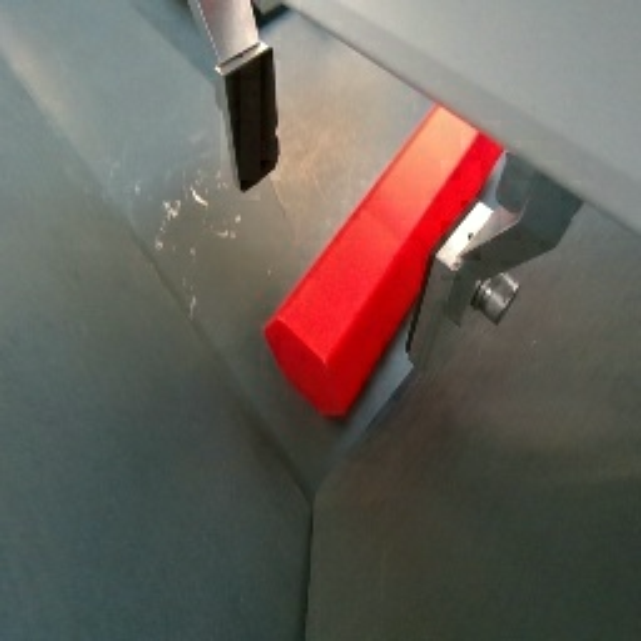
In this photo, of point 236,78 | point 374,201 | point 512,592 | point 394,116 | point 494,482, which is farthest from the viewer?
point 394,116

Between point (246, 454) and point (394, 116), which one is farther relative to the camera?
point (394, 116)

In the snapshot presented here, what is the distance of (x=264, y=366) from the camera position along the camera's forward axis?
17.1 cm

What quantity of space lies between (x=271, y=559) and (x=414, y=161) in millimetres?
136

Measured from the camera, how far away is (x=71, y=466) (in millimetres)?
97

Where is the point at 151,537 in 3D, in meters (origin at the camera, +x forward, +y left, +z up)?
(0.098, 0.041, -0.041)

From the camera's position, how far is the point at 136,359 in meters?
0.135

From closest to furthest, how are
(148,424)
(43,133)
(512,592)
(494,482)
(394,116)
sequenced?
(512,592) → (494,482) → (148,424) → (43,133) → (394,116)

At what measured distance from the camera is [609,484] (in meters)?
0.080

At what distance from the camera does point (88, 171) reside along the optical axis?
0.218 m

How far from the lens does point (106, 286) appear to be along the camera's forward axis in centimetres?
15.0

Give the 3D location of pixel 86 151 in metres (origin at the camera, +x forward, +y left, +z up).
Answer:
(0.225, 0.132, 0.074)

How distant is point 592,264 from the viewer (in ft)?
0.452

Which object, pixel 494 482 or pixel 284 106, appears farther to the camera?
pixel 284 106

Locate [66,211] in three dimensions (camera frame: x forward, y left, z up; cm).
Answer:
(16.8, 10.7, 3.5)

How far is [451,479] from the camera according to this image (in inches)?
4.24

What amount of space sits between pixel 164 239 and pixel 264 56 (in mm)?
88

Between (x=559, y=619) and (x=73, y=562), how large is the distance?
0.097m

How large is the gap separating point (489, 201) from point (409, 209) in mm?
71

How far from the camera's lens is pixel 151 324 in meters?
0.151

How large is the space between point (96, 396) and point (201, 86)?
18.7 cm

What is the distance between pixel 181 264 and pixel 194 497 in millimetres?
104

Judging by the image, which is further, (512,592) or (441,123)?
(441,123)
